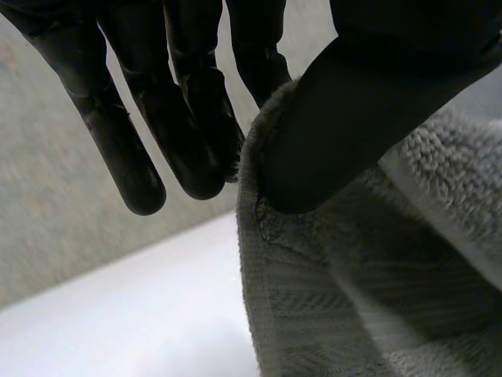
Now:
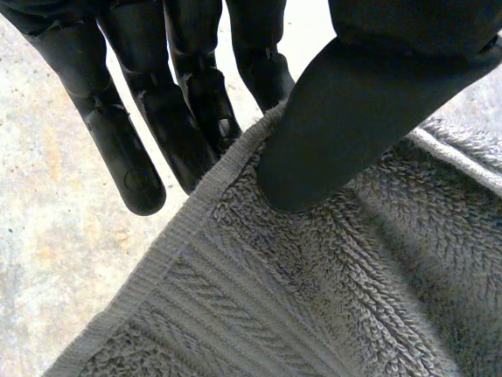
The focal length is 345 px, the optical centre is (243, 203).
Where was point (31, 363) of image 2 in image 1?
out of view
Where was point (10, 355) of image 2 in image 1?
out of view
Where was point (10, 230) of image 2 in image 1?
out of view
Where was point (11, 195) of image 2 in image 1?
out of view
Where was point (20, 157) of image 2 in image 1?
out of view
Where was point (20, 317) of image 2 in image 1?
out of view
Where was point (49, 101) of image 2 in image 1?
out of view
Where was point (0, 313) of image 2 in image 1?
out of view
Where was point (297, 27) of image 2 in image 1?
out of view
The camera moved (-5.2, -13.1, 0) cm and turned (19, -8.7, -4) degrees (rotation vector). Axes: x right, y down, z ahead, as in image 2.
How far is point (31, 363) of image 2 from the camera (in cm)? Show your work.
In image 1: out of view, so can't triangulate
Depth ≈ 61.4 cm
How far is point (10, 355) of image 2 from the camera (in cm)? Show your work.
In image 1: out of view, so can't triangulate
Depth ≈ 60.9 cm
